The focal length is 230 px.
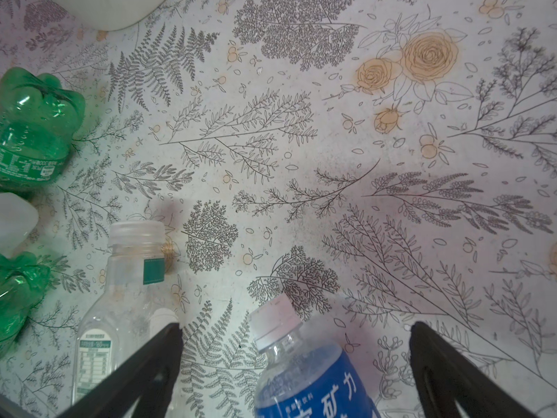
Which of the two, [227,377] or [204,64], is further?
[204,64]

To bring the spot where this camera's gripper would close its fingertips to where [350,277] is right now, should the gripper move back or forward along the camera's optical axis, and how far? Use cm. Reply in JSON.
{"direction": "forward", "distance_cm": 7.8}

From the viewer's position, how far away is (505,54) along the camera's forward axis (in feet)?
0.498

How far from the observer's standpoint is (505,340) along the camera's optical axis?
0.136 metres

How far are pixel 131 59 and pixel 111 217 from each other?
0.179 metres

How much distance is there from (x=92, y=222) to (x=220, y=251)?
17.0 centimetres

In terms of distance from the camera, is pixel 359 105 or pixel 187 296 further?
pixel 187 296

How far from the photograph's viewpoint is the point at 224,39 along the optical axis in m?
0.246

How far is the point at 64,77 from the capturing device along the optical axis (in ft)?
1.106

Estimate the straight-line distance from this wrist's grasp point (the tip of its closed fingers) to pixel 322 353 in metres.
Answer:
0.053

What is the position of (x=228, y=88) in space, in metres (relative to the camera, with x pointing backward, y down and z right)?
(-0.236, -0.112, -0.049)

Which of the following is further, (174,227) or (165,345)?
(174,227)

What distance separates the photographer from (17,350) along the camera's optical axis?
29.8 cm

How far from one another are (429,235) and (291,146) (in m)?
0.126

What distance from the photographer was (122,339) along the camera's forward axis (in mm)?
172

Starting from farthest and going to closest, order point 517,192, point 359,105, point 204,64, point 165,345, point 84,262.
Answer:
point 84,262 → point 204,64 → point 359,105 → point 517,192 → point 165,345

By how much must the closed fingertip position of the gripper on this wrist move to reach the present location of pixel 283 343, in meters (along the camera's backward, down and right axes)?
(-0.048, 0.028, -0.003)

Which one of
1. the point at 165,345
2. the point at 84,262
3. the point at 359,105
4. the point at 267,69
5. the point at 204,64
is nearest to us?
the point at 165,345

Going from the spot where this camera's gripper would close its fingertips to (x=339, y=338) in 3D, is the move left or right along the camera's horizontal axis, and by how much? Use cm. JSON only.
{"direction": "right", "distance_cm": 3.9}

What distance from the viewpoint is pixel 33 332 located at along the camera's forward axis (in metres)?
0.293

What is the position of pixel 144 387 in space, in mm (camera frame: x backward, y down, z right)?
(-77, 52, -41)

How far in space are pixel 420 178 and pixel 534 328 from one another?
0.107 meters

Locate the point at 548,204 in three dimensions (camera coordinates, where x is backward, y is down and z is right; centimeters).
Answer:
(-13.4, -0.2, 17.1)

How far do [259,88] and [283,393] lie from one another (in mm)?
221

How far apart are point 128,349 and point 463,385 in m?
0.196

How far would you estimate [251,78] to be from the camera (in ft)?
0.745

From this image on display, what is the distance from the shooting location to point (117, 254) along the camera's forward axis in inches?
7.75
